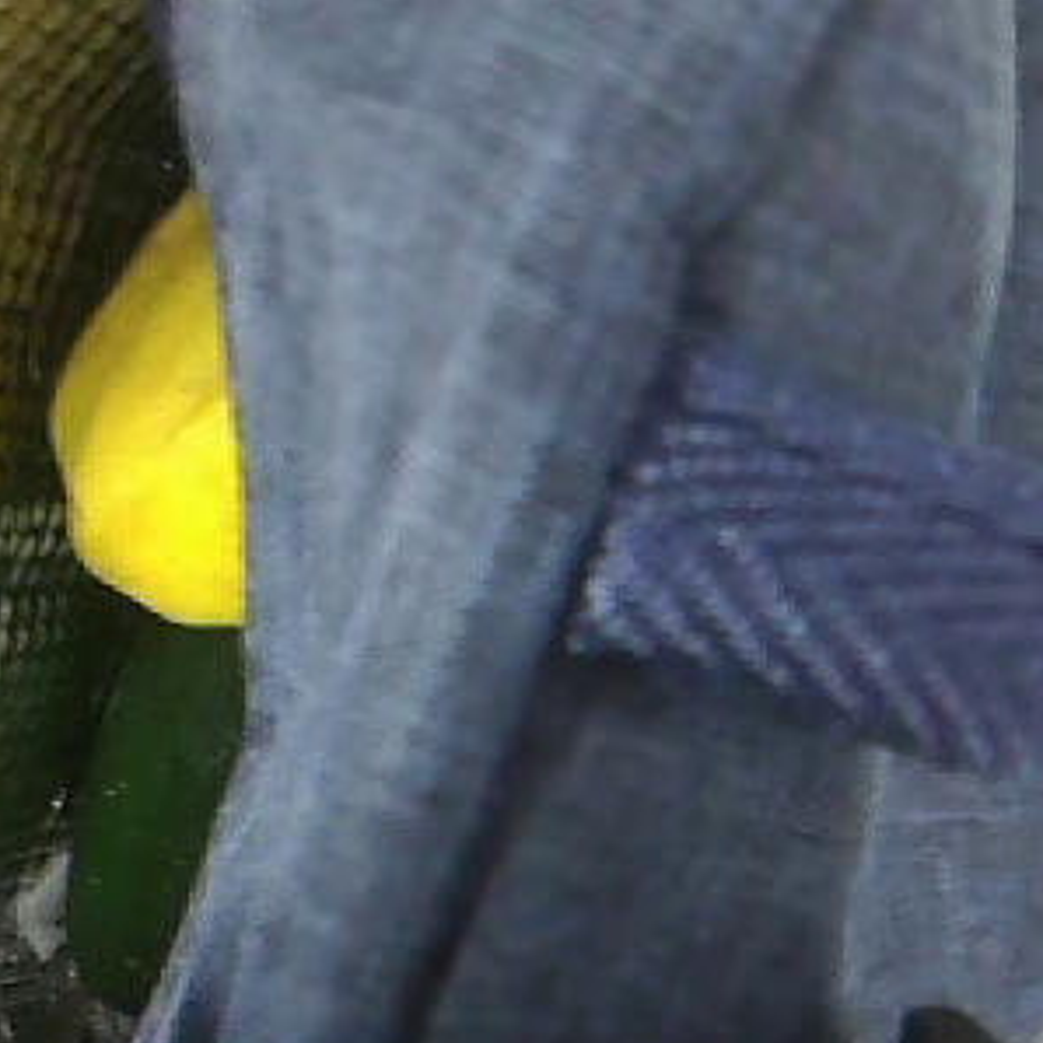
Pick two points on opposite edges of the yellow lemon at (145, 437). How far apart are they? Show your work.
Physical size ~ 4.6 cm
Edge pixels: (124, 273), (168, 616)
Size in pixels = sqrt((168 - 124)**2 + (616 - 273)**2) = 346 px
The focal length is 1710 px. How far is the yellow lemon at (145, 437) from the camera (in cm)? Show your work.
Depth = focal length * physical size / size in pixels = 1710 * 4.6 / 346 = 22.7 cm
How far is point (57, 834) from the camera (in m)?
0.301
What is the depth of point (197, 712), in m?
0.278
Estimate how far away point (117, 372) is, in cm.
22.1
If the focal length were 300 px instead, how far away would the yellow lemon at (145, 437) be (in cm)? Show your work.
Depth = focal length * physical size / size in pixels = 300 * 4.6 / 346 = 4.0 cm
